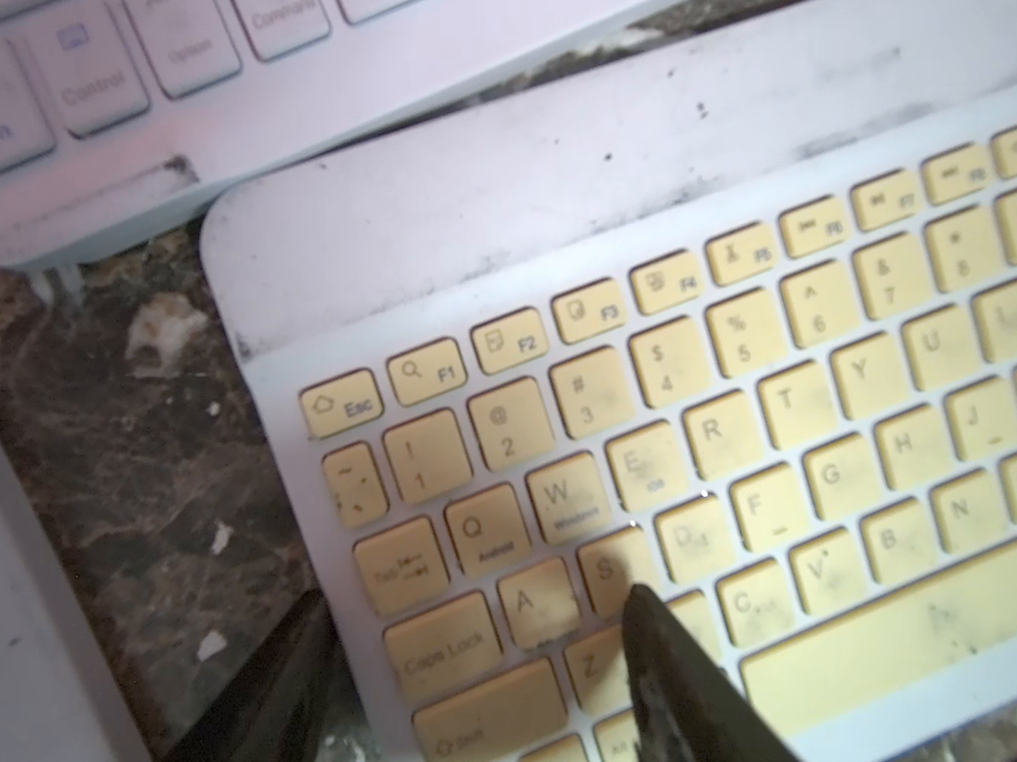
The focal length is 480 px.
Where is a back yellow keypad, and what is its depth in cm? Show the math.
Location: (831, 416)
Edge pixels: (707, 211), (874, 697)
Apparent span = sqrt((874 - 707)^2 + (697 - 211)^2) = 514 px
Actual span: about 10.2 cm
Depth = focal length * actual span / apparent span = 480 * 10.2 / 514 = 9.5 cm
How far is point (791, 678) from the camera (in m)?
0.099
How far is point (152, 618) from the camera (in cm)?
9.4
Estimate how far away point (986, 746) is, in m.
0.111
